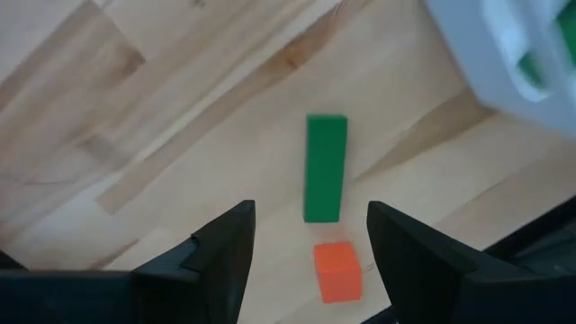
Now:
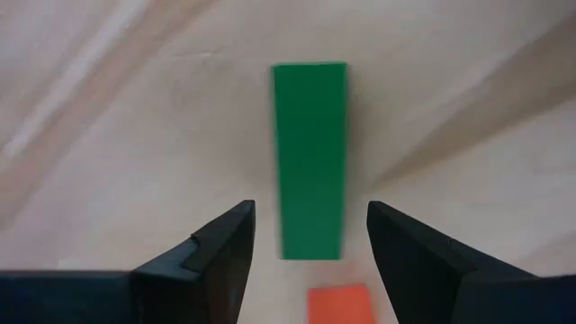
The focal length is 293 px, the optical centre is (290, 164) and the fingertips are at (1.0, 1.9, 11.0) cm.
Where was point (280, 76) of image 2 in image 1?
[312, 124]
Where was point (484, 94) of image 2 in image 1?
[420, 128]
